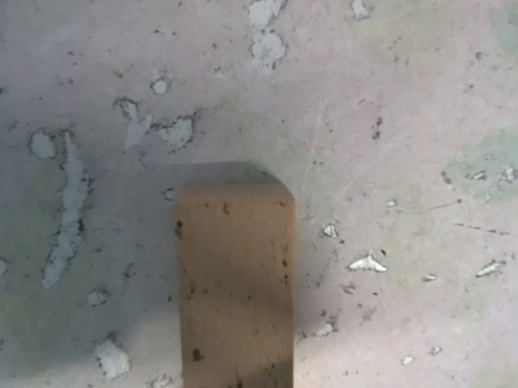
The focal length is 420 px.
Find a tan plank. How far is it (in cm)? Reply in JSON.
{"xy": [235, 223], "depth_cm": 10.1}
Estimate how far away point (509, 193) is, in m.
0.119
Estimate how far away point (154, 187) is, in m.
0.109
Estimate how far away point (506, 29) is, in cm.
10.8
